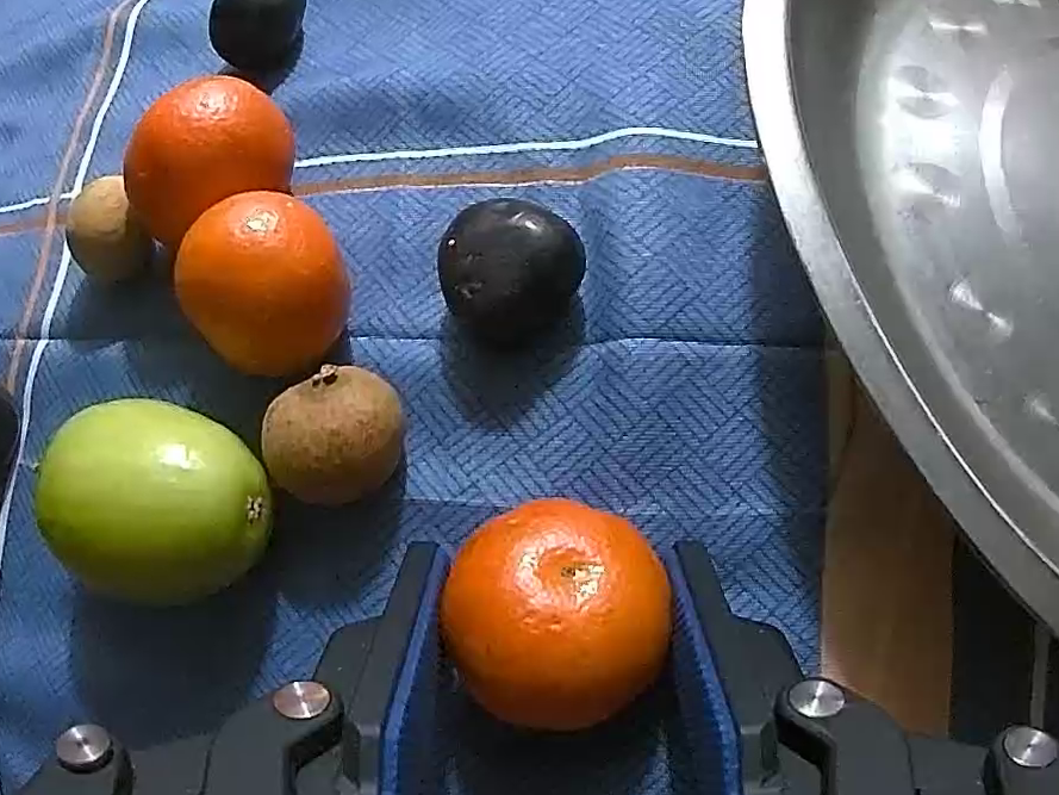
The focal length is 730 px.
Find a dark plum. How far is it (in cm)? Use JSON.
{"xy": [511, 269], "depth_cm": 12.4}
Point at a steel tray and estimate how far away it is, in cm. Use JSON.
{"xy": [803, 130], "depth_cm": 11.1}
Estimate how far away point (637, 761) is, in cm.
11.3
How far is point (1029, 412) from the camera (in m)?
0.121
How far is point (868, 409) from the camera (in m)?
0.125
